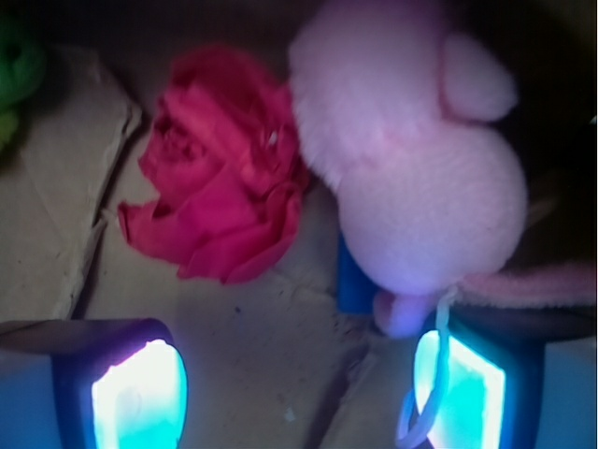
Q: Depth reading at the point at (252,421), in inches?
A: 4.4
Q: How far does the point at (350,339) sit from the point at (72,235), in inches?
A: 4.3
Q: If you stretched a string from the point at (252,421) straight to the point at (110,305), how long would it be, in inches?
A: 2.7
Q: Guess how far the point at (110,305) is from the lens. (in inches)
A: 4.5
